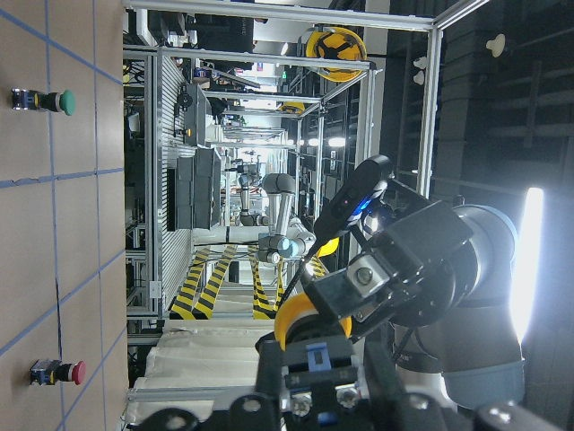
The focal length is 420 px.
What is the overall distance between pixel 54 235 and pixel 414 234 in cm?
74.6

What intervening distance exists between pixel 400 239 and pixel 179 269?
2.38 m

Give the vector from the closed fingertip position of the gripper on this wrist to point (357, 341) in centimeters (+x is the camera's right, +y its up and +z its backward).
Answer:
(2.7, -1.5, -8.1)

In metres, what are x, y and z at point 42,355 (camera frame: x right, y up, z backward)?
(-0.437, -0.244, -0.733)

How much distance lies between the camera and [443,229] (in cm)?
22.8

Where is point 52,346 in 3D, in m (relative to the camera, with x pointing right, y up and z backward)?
(-0.442, -0.240, -0.774)

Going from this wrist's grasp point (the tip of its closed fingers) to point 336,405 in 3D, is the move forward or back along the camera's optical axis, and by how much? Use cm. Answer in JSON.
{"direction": "back", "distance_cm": 4.5}

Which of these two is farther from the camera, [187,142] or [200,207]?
[187,142]

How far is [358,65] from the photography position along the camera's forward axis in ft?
5.90

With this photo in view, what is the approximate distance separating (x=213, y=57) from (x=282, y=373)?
5.925ft

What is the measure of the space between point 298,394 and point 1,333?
65.7cm

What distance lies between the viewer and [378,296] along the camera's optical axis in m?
0.22

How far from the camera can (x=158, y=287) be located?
1.90 meters

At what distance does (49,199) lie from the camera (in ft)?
2.46

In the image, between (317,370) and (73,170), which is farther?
(73,170)

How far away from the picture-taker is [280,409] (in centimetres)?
11.0

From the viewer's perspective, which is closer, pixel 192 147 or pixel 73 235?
pixel 73 235

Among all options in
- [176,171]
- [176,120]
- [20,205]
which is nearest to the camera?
[20,205]

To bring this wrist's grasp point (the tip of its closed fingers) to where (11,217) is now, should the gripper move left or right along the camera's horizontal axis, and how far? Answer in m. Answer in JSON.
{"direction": "left", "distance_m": 0.431}

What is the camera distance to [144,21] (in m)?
1.75

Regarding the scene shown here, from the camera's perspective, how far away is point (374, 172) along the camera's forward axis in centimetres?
32.8

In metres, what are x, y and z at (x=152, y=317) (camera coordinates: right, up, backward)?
(-0.631, -0.462, -1.920)

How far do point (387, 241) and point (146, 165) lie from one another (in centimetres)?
173.3

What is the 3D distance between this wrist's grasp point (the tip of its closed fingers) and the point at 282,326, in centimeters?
3.3

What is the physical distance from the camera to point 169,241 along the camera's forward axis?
208.2 centimetres

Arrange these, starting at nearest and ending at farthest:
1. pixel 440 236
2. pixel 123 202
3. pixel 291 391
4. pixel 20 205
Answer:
pixel 291 391, pixel 440 236, pixel 20 205, pixel 123 202

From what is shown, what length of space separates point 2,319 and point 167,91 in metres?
1.48
